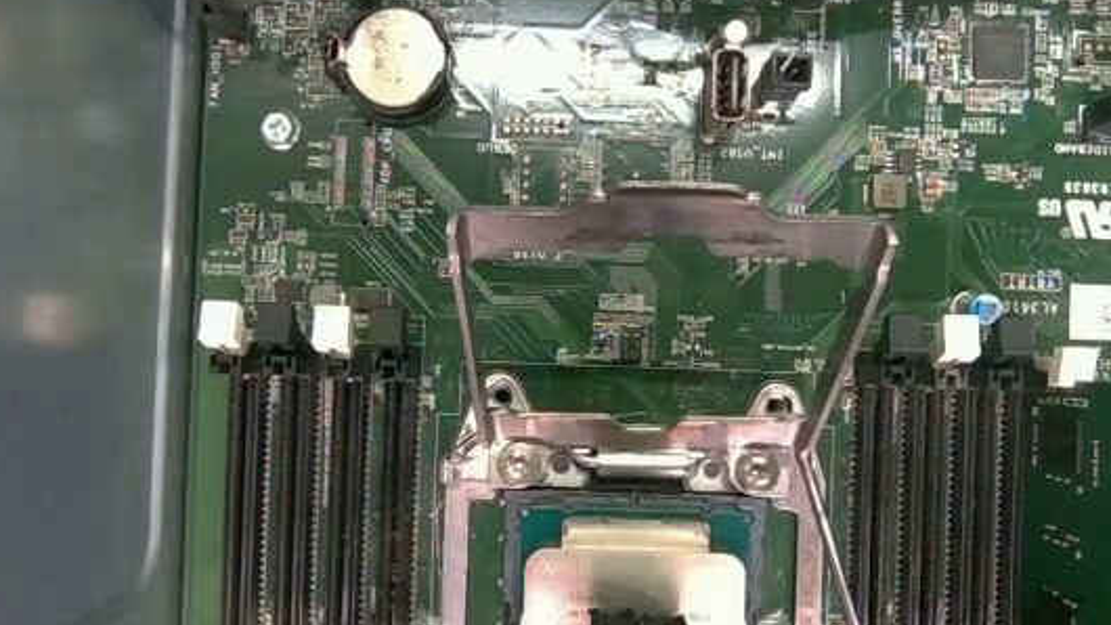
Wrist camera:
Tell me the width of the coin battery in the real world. The coin battery: about 1.0 inches.
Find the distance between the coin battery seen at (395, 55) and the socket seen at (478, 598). Roughly 4.3 inches.
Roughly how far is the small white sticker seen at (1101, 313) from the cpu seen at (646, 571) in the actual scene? I'd say 4.3 inches.
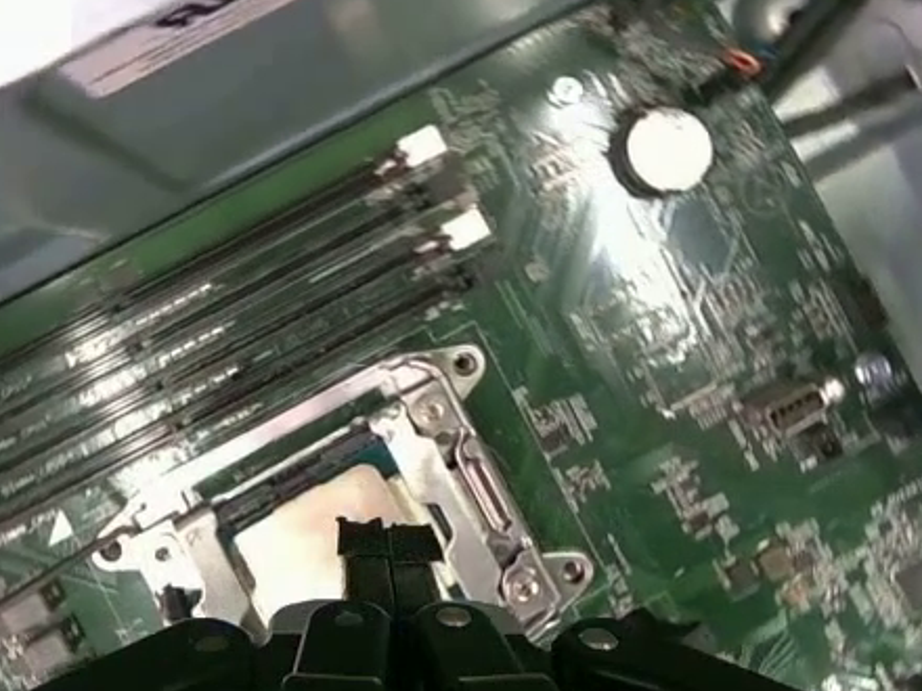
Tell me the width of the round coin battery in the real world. The round coin battery: about 1.0 inches.
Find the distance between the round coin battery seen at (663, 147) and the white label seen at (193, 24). Roughly 5.6 inches.
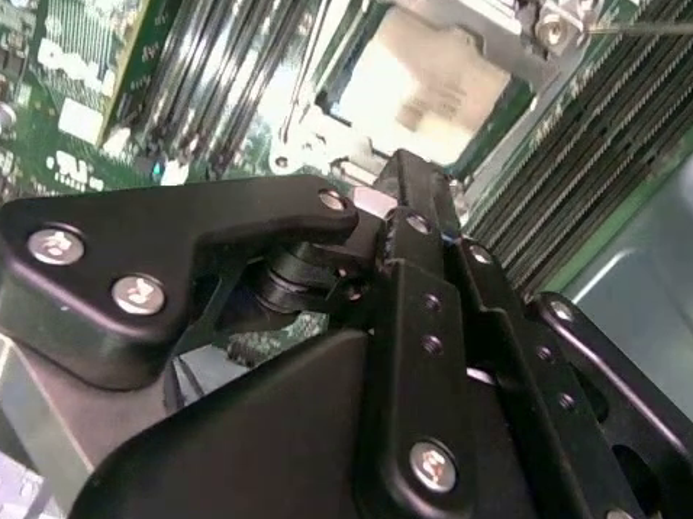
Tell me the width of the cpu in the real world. The cpu: about 1.8 inches.
